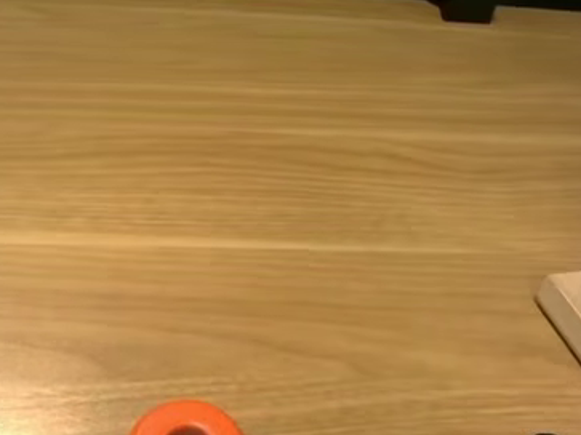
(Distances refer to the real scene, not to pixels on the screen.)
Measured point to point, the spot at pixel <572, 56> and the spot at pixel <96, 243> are 45.2 cm apart.
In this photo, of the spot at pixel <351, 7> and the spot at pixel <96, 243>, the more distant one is the spot at pixel <351, 7>.
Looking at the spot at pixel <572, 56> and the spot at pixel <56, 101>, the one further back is the spot at pixel <572, 56>.
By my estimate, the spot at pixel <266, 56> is 48.1 cm from the camera.
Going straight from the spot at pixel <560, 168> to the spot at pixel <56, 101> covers 32.4 cm.
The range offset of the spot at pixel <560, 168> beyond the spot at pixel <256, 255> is 11.0 cm.
